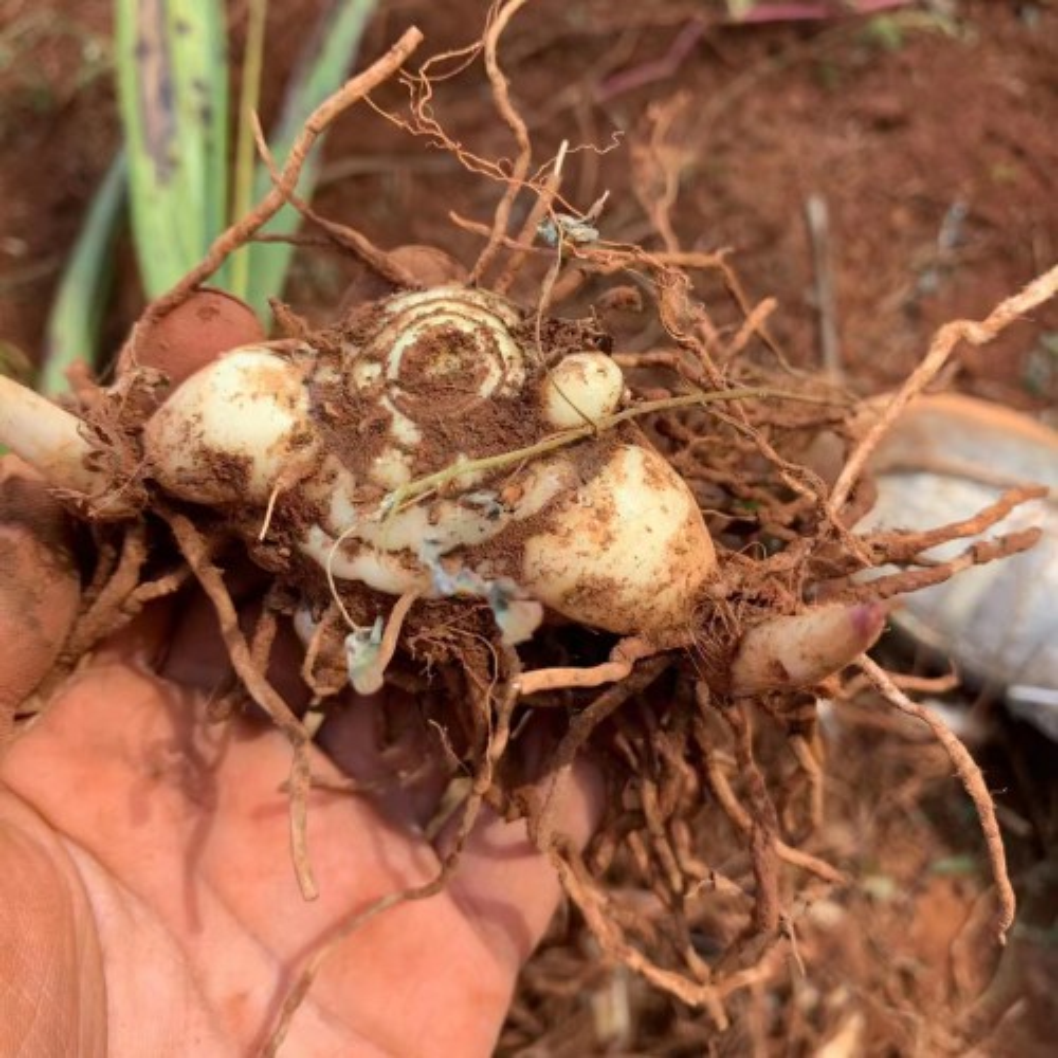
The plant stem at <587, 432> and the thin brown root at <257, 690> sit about 6.2 centimeters from each other.
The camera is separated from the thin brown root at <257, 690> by 25.1 centimeters.
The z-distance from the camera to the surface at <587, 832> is 28.9 centimeters.
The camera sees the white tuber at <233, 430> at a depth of 24.7 centimeters.
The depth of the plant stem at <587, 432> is 24.1 centimeters.
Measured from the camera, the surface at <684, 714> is 26.9 centimeters away.
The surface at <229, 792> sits 27.7 centimeters from the camera.
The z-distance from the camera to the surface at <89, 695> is 27.3 centimeters.
